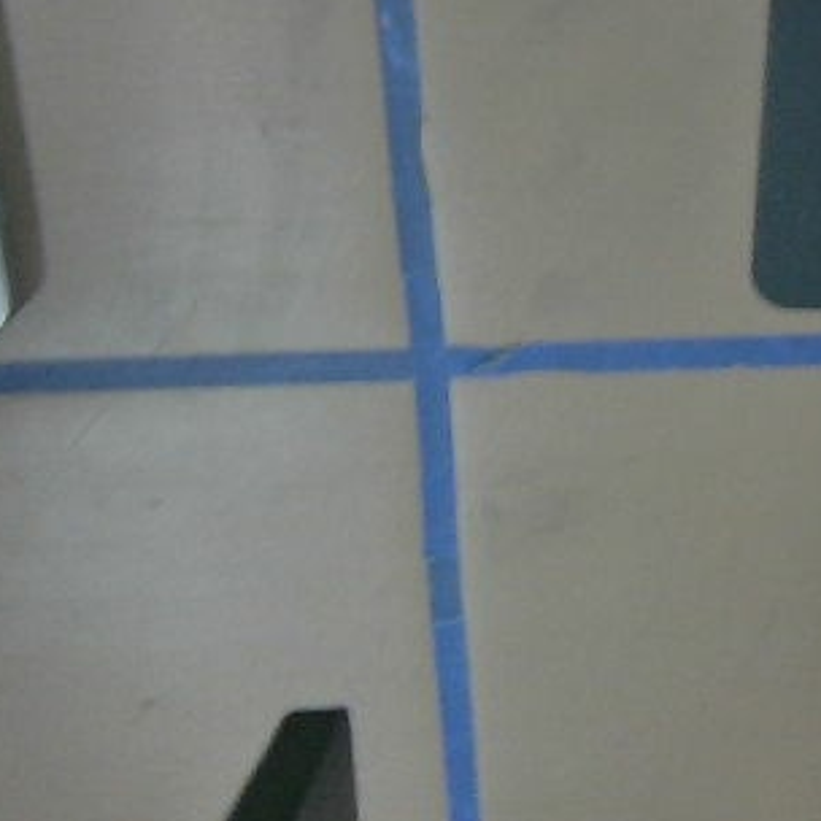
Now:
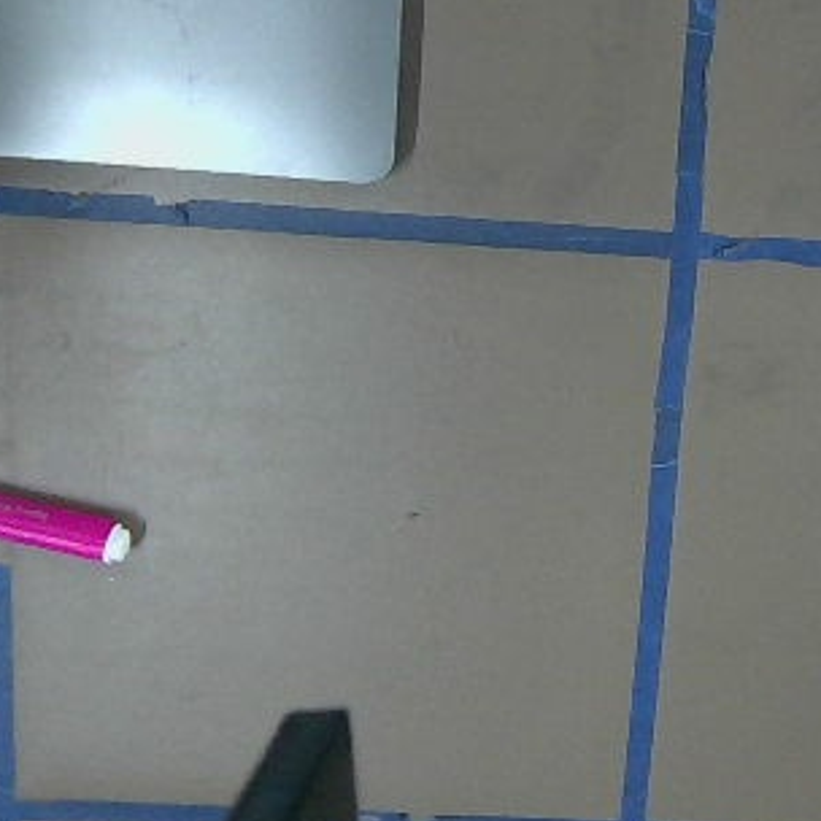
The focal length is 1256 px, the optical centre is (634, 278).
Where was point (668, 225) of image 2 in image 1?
[402, 340]
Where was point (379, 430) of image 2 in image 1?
[83, 616]
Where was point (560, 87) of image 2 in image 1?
[226, 183]
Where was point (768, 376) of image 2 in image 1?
[561, 511]
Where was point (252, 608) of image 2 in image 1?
out of view
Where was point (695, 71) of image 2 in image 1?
[404, 144]
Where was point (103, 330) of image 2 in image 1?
out of view
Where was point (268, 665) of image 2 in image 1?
out of view
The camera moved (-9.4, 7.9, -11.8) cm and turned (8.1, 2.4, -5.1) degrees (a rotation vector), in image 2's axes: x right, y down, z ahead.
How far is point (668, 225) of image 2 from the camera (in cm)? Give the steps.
In image 1: (402, 340)
Lens distortion: small
Corrected for the turn = (402, 340) rotated by (-8.1, -2.4, 5.1) degrees = (330, 498)
Disparity in x = 330 - 668 = -338 px
Pixels from centre = 330 - 634 = -304 px
Depth = (focal length · move right - pixels from centre · move ahead) / disparity = (1256 · (-9.4) - (-304) · (-11.8)) / (-338) = (-11806.4 - 3587.2) / (-338) = -15393.6 / (-338) = 45.5 cm
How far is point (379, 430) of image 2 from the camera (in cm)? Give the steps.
In image 1: (83, 616)
Lens distortion: small
Corrected for the turn = (83, 616) rotated by (-8.1, -2.4, 5.1) degrees = (-48, 767)
Disparity in x = -48 - 379 = -427 px
Pixels from centre = -48 - 634 = -682 px
Depth = (focal length · move right - pixels from centre · move ahead) / disparity = (1256 · (-9.4) - (-682) · (-11.8)) / (-427) = (-11806.4 - 8047.6) / (-427) = -19854 / (-427) = 46.5 cm
